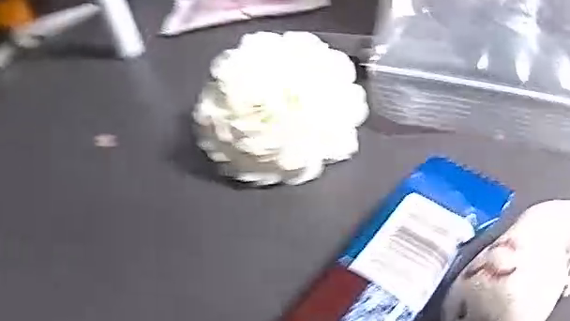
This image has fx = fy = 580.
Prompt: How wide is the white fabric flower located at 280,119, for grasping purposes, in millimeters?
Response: Approximately 61 millimeters.

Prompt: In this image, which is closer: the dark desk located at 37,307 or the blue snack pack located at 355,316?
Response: The blue snack pack.

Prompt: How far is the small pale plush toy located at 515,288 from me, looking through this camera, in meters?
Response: Approximately 0.125 meters.

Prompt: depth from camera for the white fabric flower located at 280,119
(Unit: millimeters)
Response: Approximately 179 millimeters.

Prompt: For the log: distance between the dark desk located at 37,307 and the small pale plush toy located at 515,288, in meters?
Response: Approximately 0.151 meters.

